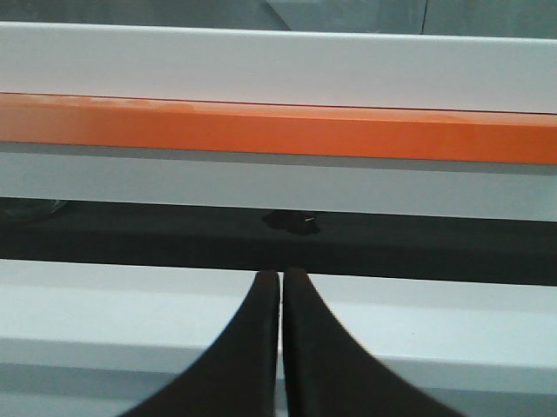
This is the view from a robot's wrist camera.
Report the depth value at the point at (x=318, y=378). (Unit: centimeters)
Around 6.8cm.

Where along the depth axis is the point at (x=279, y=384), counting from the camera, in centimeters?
Around 23.2cm.

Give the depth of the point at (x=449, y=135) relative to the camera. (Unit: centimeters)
Around 21.7cm.

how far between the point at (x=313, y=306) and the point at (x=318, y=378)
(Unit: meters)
Around 0.026m.

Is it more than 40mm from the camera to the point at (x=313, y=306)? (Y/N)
Y.

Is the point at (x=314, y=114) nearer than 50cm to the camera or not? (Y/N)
Y.

